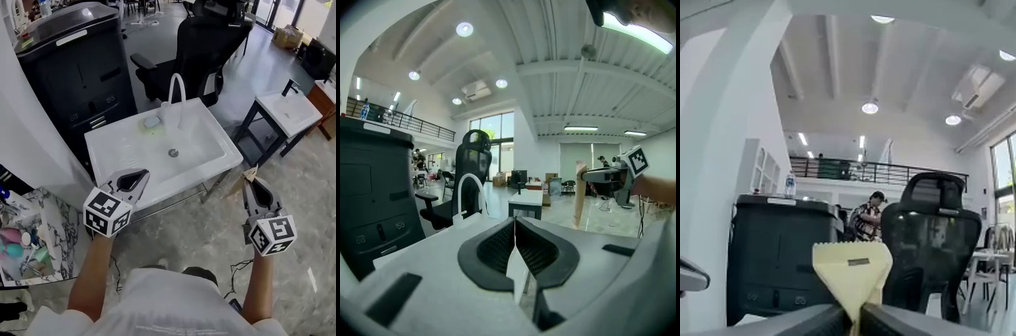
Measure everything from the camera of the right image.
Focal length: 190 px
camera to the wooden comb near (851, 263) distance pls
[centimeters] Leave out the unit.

9.7

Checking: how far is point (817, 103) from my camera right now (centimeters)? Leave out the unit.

650.6

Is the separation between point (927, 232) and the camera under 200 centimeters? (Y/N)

Y.

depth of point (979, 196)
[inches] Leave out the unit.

208.0

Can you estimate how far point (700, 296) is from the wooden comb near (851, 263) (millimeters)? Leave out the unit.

792

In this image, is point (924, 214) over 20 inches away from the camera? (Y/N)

Y.

